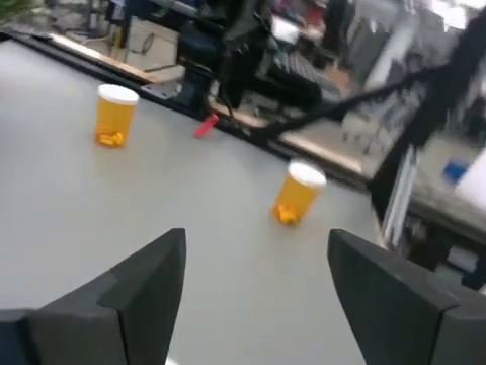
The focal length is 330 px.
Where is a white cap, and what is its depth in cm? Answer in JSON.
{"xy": [116, 94], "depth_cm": 37.9}
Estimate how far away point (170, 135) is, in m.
0.486
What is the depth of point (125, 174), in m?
0.362
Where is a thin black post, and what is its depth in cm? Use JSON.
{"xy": [450, 84], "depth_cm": 45.3}
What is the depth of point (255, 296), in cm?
27.7
